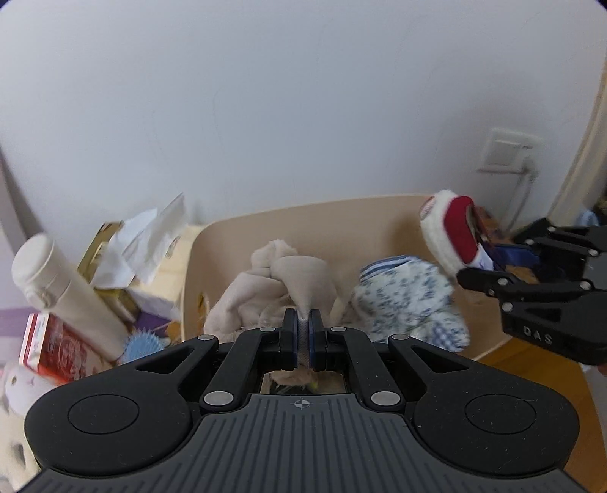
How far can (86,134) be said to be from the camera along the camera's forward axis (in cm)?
26.6

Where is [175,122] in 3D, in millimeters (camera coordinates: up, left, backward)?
(152, 152, -295)

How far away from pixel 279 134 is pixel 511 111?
0.406m

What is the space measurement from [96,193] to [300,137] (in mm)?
307

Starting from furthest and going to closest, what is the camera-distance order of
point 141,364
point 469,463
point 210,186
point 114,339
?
point 210,186, point 114,339, point 141,364, point 469,463

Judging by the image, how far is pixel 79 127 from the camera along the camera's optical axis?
0.255 m

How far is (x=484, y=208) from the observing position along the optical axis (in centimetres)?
50.1

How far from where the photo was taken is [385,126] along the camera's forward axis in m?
0.353

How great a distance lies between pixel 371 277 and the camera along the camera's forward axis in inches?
9.84

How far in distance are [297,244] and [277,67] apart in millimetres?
210

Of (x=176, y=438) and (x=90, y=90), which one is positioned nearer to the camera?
(x=176, y=438)

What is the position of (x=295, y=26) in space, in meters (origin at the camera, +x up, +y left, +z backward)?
(0.242, 0.006, -0.239)

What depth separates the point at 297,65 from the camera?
27.6 cm

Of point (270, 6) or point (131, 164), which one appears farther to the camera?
point (131, 164)

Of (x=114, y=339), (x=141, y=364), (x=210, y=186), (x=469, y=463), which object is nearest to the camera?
(x=469, y=463)

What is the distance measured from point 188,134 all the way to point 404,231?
302 millimetres

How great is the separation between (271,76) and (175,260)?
0.242 metres

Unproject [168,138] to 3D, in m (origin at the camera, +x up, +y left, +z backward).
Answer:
(0.137, 0.166, -0.307)

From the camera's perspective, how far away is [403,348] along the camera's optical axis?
0.085m

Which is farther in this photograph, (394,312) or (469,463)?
(394,312)

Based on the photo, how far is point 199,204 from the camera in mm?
394

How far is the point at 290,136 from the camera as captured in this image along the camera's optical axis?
0.344m

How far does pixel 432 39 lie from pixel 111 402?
427 mm
